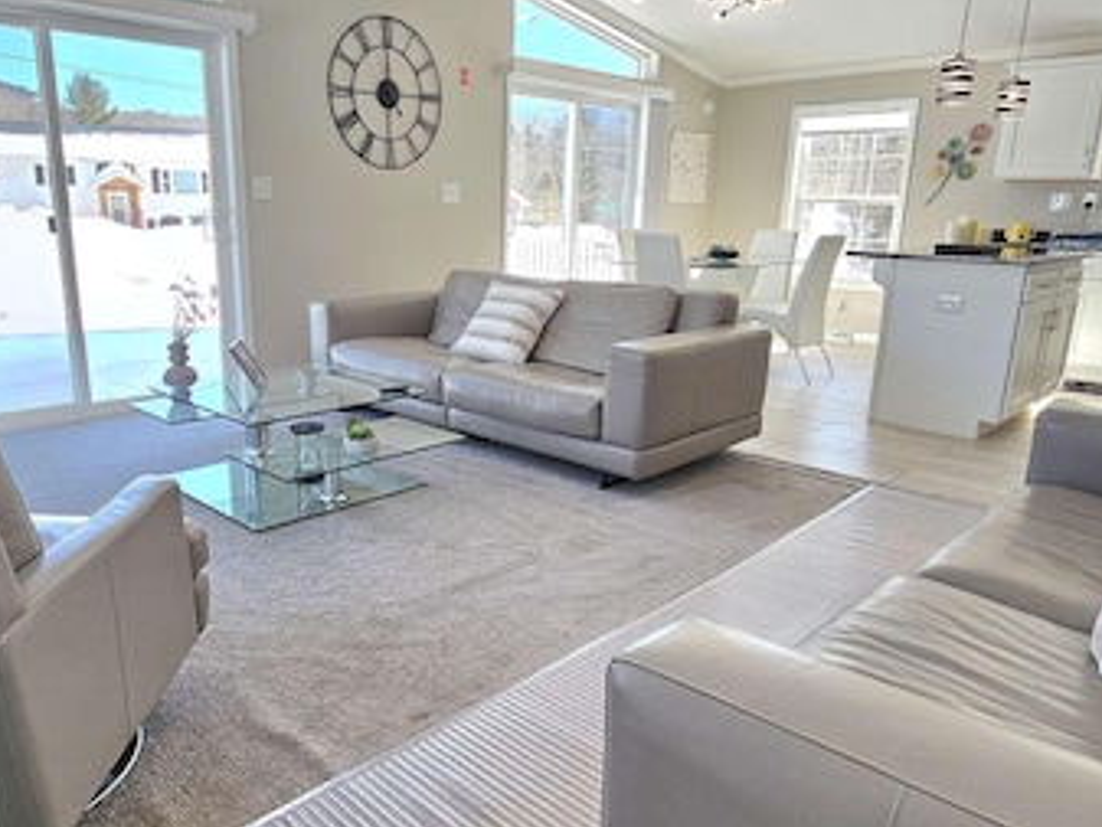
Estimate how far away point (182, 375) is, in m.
3.268
